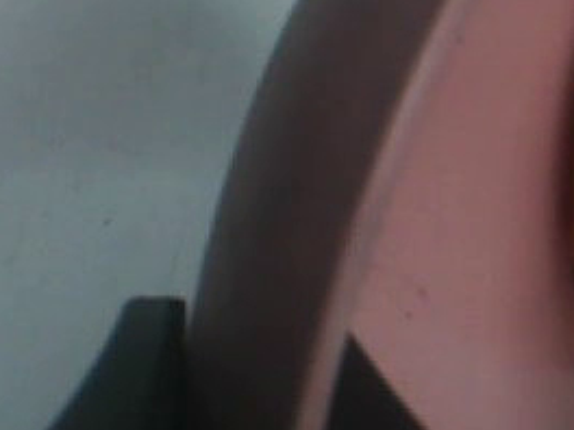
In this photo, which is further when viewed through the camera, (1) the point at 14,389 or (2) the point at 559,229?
(1) the point at 14,389

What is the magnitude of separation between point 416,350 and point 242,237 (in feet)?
0.176

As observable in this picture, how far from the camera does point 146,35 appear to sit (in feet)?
1.091

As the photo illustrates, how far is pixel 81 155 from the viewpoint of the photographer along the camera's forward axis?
0.327 metres

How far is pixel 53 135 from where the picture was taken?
1.042 ft

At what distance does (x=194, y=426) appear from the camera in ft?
0.314

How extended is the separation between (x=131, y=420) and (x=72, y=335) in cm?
26.0

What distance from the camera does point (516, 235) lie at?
0.481 feet

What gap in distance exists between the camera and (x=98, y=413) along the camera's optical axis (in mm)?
91

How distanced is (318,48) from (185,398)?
0.111 feet

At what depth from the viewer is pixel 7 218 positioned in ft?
1.030

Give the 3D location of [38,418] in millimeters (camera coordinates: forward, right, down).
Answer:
(342, -77, 62)

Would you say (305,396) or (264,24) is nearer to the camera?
(305,396)

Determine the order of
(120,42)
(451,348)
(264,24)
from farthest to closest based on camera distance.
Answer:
1. (264,24)
2. (120,42)
3. (451,348)

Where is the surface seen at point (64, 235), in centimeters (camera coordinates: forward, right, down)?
(33.0, -6.8, 0.6)

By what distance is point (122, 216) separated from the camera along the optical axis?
1.132 feet

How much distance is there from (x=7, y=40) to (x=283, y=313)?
234mm

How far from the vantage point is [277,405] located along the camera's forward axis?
86mm

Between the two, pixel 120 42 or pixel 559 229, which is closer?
pixel 559 229

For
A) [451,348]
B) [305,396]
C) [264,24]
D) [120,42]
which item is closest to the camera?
[305,396]

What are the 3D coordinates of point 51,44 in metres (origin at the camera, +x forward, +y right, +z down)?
(0.309, -0.068, -0.049)

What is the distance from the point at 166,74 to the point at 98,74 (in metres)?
0.026
